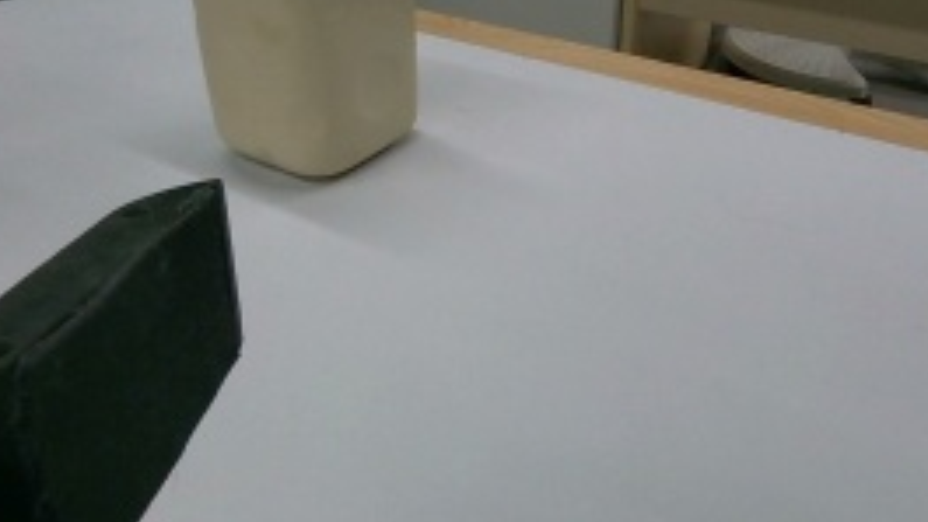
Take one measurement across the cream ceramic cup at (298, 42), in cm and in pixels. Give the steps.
Physical size ≈ 9.5 cm
Edges: (200, 49), (413, 34)
Size in the image = √((413 - 200)² + (49 - 34)²) = 214 px
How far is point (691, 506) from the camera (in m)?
0.204
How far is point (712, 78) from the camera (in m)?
0.532
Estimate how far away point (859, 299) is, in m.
0.283
